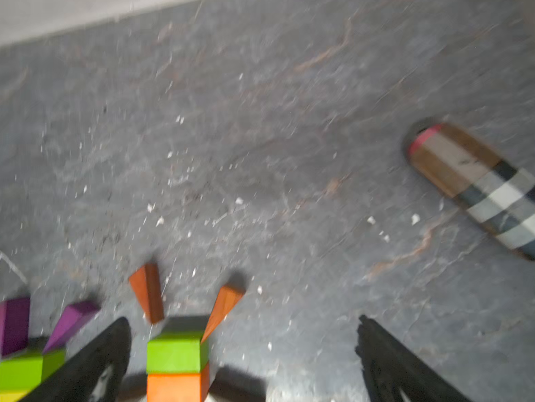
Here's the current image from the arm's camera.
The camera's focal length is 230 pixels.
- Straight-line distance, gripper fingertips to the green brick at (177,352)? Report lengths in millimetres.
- About 195 mm straight-line.
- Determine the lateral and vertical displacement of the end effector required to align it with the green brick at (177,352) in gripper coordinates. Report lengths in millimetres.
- The in-plane displacement from the gripper axis to the green brick at (177,352) amounts to 77 mm to the left and 158 mm down.
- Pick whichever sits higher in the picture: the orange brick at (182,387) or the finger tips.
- The finger tips are higher in the picture.
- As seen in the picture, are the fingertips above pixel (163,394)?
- Yes.
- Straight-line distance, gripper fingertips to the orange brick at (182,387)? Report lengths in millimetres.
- About 203 mm straight-line.
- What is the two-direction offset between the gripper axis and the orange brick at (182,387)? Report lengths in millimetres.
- Move 69 mm to the left and 179 mm down.
